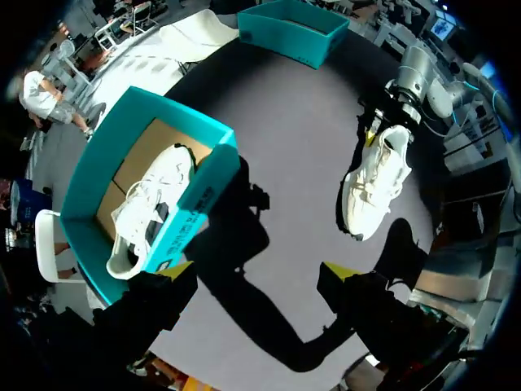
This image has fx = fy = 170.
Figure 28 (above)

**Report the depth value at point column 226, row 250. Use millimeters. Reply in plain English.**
The estimated depth of point column 226, row 250 from the camera is 336 mm.

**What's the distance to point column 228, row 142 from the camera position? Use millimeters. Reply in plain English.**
The photo places point column 228, row 142 at a depth of 229 mm.

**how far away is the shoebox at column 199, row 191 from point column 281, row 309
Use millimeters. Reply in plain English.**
Straight-line distance, point column 281, row 309 to the shoebox at column 199, row 191: 296 mm.

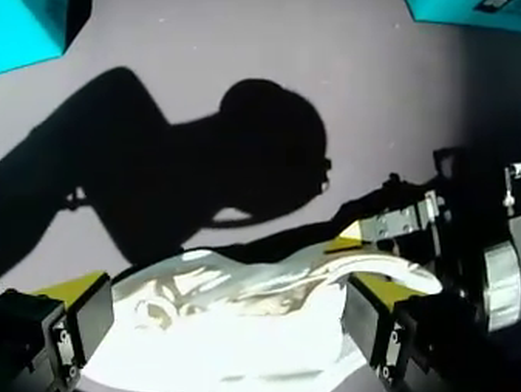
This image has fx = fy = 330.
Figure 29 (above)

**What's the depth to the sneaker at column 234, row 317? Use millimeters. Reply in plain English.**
The distance between the camera and the sneaker at column 234, row 317 comes out to 191 mm.

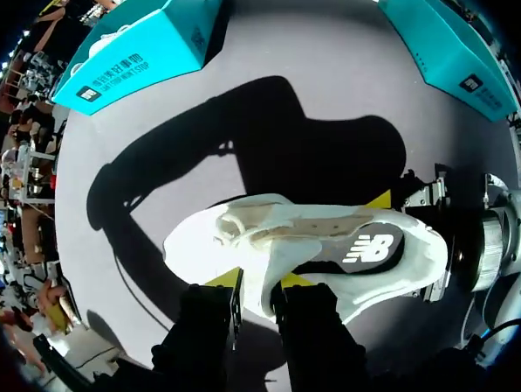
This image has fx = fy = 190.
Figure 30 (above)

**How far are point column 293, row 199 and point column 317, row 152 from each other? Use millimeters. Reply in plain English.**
The segment joining point column 293, row 199 and point column 317, row 152 has a length of 66 mm.

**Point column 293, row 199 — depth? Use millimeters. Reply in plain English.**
The camera sees point column 293, row 199 at a depth of 220 mm.

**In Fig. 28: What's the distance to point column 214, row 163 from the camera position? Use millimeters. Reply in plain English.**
Point column 214, row 163 lies at roughly 229 mm from the camera.

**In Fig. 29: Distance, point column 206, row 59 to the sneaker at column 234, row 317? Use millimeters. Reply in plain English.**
Point column 206, row 59 and the sneaker at column 234, row 317 are 231 mm apart.

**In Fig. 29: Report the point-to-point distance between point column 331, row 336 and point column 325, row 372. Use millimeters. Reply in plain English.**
The actual distance between point column 331, row 336 and point column 325, row 372 is close to 31 mm.

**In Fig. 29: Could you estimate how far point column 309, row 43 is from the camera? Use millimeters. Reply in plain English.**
The camera depth at point column 309, row 43 is 310 mm.

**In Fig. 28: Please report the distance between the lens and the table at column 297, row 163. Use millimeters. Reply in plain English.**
Relative to the camera, the table at column 297, row 163 sits at a depth of 365 mm.

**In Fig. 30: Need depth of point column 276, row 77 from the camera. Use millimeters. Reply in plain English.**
The photo places point column 276, row 77 at a depth of 227 mm.

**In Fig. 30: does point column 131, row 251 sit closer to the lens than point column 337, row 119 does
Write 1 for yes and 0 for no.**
0

